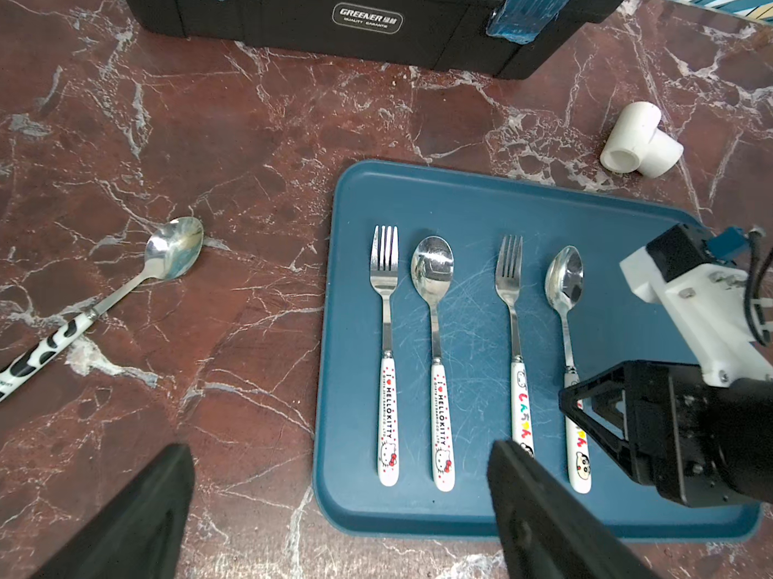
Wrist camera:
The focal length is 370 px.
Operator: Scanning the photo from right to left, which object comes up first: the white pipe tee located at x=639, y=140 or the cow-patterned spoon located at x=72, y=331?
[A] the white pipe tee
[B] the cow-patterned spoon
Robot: [A] the white pipe tee
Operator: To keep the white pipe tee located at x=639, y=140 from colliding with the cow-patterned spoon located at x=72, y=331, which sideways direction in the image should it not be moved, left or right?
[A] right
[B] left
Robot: [B] left
